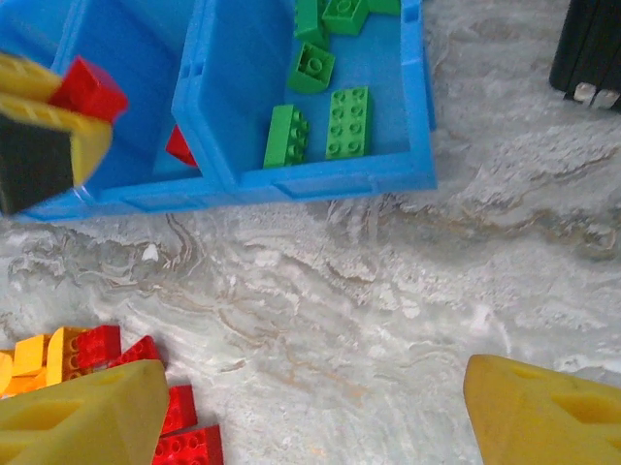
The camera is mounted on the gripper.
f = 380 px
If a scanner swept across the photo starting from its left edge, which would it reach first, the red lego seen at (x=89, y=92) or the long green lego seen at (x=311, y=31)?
the red lego
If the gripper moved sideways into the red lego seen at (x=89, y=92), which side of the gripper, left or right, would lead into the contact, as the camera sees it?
left
